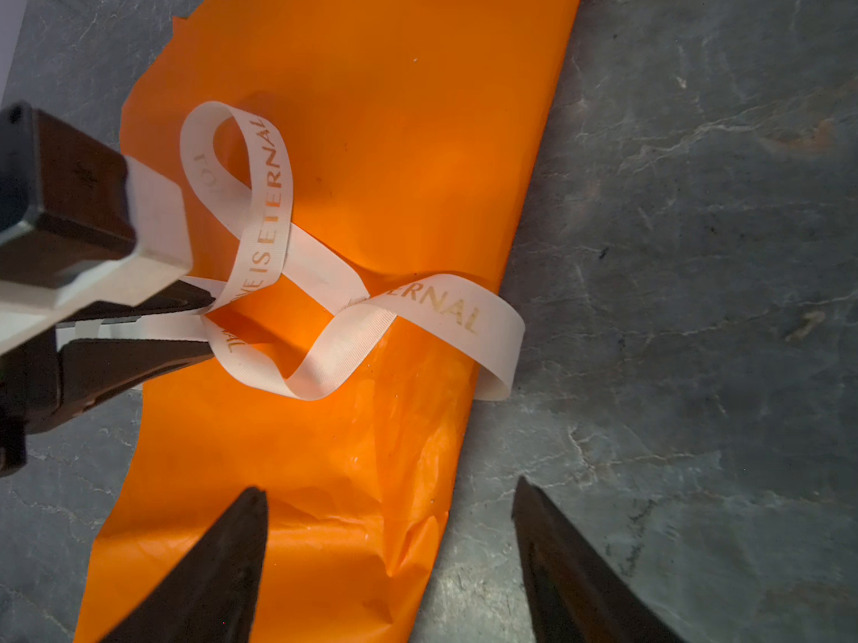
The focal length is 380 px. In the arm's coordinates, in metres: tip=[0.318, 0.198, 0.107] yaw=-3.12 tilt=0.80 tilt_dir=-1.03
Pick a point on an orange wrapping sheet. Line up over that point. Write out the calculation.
Orange wrapping sheet: at (397, 67)
Spot straight below the gripper: (479, 445)
Error right in the picture ≈ -0.018 m
Error up in the picture ≈ 0.158 m
Picture right, in the arm's axes = (cos(yaw), sin(yaw)) = (cos(-3.12), sin(-3.12)) = (-1.000, -0.022)
Picture up, in the arm's axes = (-sin(yaw), cos(yaw)) = (0.022, -1.000)
Move = error right × picture right + error up × picture up = -0.018 × (-1.000, -0.022) + 0.158 × (0.022, -1.000) = (0.021, -0.158) m
Target = tip + move = (0.318, 0.198) + (0.021, -0.158) = (0.339, 0.040) m
Distance to move = √(0.021² + (-0.158)²) = 0.159 m
Already lined up (within 0.02 m)? 0.159 ≥ 0.02, so no
